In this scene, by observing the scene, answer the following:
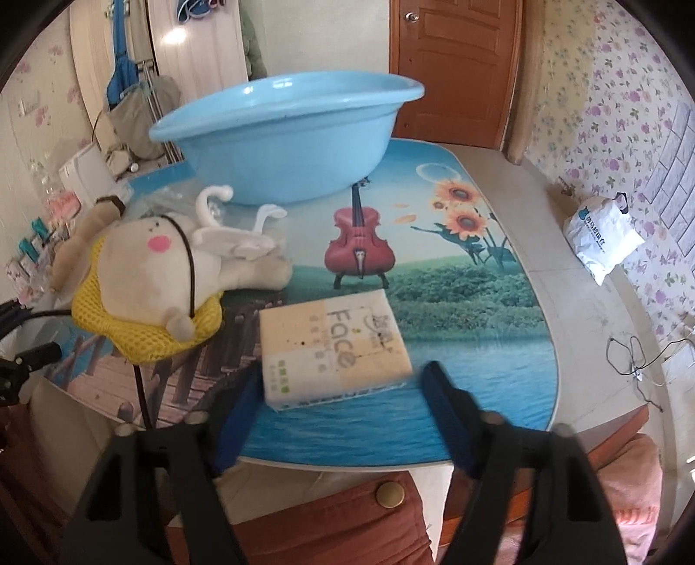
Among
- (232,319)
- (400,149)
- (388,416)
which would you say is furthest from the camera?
(400,149)

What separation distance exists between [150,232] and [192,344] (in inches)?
2.38

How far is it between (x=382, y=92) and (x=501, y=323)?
0.157 meters

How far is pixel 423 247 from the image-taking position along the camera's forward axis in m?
0.177

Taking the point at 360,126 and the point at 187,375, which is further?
the point at 360,126

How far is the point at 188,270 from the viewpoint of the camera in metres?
0.113

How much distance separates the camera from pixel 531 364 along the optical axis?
11.9 centimetres

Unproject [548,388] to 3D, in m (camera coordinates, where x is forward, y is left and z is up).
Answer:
(0.108, -0.113, -0.053)

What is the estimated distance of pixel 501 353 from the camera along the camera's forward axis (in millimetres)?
125

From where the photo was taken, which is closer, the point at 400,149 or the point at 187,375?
the point at 187,375

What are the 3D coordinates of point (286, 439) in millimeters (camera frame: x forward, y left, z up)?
(105, 26, -66)

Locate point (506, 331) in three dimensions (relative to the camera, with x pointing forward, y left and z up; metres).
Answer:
(0.133, -0.094, -0.022)

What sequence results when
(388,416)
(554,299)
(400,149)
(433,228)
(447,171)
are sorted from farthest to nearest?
(554,299) → (400,149) → (447,171) → (433,228) → (388,416)

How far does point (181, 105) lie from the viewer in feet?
2.206

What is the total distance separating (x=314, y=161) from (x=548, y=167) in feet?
5.894

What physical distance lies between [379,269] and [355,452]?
10.7 centimetres

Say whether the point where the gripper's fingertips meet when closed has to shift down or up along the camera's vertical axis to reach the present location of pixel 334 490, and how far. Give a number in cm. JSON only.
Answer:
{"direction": "down", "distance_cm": 7.2}

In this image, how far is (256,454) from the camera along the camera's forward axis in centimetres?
10.0

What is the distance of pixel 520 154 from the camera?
136.5 cm

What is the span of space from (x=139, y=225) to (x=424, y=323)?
0.540 feet

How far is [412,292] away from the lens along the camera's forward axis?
0.154 m

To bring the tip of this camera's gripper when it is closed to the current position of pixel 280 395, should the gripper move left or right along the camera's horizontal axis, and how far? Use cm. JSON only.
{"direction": "left", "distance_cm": 2.6}

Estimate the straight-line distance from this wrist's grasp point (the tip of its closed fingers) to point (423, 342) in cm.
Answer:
4.2

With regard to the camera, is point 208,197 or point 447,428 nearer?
point 447,428

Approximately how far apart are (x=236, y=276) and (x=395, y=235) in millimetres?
111

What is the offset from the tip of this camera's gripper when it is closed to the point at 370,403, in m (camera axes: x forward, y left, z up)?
(-0.014, -0.011, -0.014)

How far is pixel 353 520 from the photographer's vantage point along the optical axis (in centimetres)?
10.5
